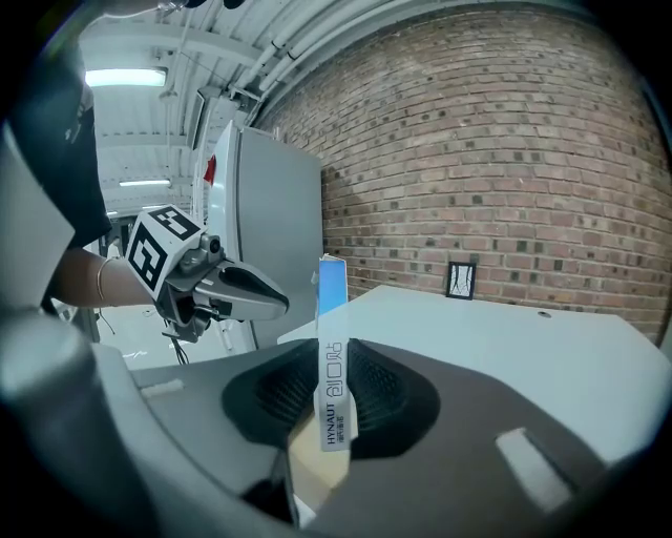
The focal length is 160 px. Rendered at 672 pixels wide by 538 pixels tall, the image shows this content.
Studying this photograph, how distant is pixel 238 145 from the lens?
516 millimetres

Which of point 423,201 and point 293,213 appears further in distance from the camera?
point 293,213

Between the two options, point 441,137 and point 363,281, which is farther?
point 363,281

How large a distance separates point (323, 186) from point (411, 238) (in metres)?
0.65

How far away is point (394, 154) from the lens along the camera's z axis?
0.66m

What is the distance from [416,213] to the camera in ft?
2.15

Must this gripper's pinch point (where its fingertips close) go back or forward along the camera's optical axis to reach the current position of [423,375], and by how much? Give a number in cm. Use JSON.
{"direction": "back", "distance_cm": 5.5}

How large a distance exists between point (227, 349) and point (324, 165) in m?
1.53

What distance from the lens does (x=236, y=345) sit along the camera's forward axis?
2.595 feet

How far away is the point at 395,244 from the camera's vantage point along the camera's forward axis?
74.5cm

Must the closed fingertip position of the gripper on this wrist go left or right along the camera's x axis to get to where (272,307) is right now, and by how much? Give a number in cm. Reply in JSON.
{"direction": "left", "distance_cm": 6.5}

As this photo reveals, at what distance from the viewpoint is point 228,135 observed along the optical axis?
47.0cm

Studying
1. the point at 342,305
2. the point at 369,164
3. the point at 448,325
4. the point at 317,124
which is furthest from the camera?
the point at 317,124

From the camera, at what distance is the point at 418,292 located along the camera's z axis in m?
0.68

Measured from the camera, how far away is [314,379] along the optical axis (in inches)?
3.80

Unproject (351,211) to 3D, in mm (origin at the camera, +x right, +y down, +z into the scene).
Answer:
(88, -293, 883)

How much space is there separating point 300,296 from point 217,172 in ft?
2.48

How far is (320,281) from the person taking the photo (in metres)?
0.12

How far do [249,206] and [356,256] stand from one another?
1.997 ft

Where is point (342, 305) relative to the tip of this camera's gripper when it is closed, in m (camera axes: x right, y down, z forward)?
(0.012, -0.021, 0.011)

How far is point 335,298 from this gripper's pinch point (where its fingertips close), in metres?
0.03

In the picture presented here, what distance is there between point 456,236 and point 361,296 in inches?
18.76

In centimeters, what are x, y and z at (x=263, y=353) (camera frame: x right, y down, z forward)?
(-3.8, 4.7, 7.1)

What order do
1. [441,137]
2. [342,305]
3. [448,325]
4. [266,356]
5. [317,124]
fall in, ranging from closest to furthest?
[266,356]
[342,305]
[448,325]
[441,137]
[317,124]

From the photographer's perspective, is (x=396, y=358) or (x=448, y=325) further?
(x=448, y=325)

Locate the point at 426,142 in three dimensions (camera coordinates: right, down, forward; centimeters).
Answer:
(40.9, -54.2, 55.2)

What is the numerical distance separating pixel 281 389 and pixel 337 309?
0.216 ft
